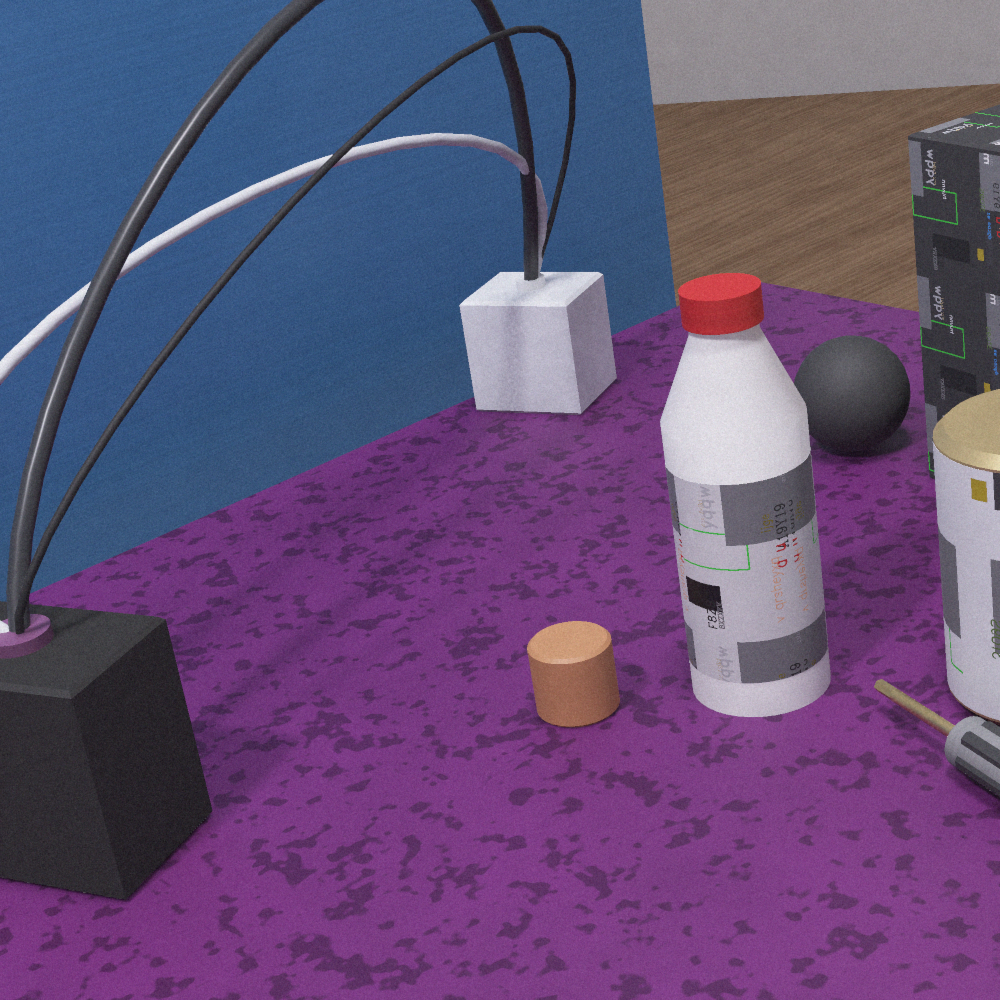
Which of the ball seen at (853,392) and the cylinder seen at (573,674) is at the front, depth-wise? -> The cylinder.
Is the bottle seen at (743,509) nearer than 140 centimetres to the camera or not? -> Yes.
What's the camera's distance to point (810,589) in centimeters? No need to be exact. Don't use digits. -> Seventy-four centimetres.
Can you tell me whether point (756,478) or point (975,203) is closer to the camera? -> Point (756,478).
